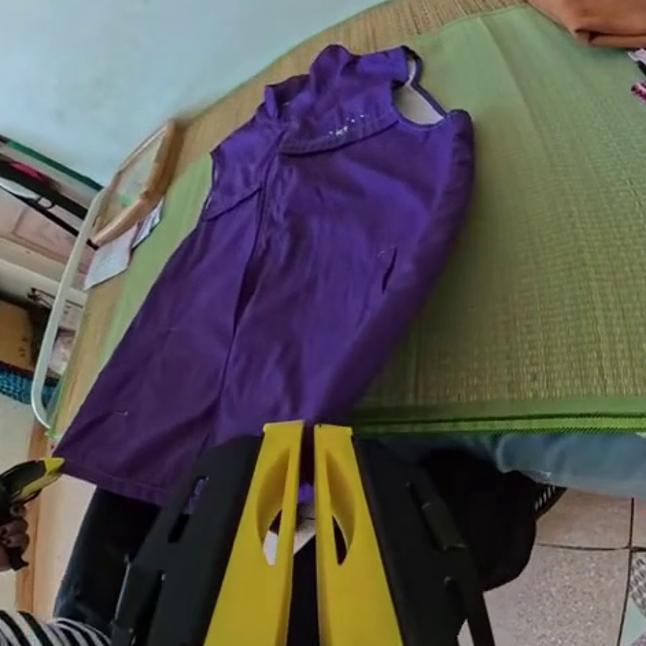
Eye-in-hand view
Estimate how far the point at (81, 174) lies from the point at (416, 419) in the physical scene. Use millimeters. 1813
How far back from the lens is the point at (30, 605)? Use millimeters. 2249
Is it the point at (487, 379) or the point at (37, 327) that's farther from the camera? point at (37, 327)
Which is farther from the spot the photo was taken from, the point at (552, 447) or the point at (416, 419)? point at (416, 419)
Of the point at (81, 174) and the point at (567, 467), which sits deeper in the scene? point at (81, 174)
